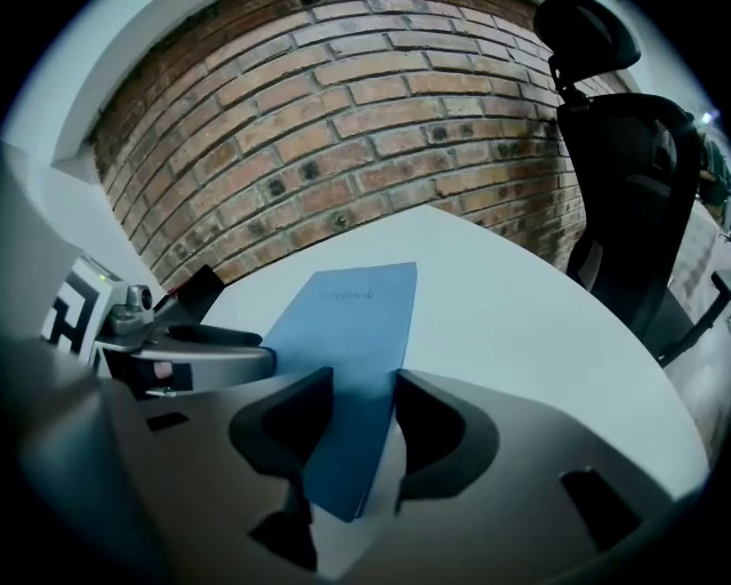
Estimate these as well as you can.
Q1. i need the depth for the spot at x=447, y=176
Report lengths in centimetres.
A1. 33.6

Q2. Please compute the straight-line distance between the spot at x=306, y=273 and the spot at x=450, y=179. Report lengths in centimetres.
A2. 38.1

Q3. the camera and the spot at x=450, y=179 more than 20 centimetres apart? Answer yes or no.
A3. Yes.

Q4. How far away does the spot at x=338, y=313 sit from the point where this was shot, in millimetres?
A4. 140

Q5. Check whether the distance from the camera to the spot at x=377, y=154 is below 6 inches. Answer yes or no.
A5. No.

